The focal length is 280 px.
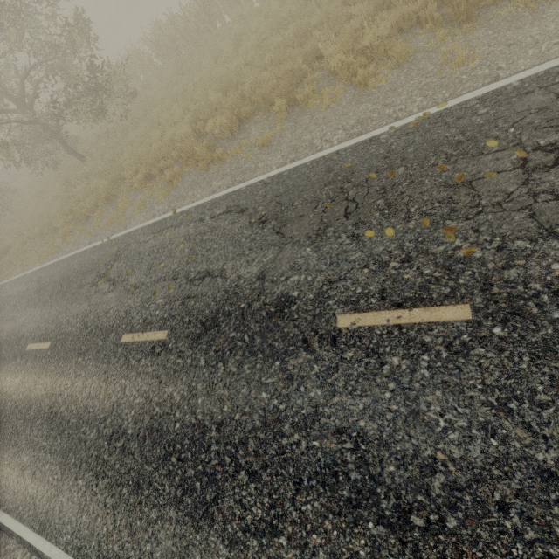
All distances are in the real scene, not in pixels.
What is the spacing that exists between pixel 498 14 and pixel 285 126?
14.6 feet

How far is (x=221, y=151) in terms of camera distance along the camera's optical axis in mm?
7945

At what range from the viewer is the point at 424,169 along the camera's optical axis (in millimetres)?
4180

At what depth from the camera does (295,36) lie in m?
8.49

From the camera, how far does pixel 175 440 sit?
4305mm

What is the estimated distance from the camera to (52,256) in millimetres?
12125

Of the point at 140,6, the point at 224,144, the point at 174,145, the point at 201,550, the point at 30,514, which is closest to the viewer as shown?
the point at 201,550

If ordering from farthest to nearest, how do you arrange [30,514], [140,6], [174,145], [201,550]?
[140,6]
[174,145]
[30,514]
[201,550]

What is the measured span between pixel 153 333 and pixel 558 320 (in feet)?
20.0

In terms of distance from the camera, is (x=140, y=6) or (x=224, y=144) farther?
(x=140, y=6)

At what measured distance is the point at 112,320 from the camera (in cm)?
677

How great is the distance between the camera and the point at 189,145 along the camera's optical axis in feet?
27.8

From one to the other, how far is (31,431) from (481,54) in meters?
12.0

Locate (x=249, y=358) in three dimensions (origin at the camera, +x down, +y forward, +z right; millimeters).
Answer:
(1200, 4242, -457)

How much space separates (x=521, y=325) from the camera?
2.76 metres

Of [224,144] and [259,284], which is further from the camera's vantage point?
[224,144]

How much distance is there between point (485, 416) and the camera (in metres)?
2.62

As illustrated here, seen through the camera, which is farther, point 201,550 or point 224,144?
point 224,144

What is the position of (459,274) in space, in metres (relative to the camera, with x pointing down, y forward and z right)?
(-0.06, 3.25, 2.10)

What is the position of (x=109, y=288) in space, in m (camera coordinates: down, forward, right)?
(0.25, 7.59, -4.61)

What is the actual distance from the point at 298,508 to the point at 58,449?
5523mm

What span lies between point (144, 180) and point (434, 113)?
30.8 feet
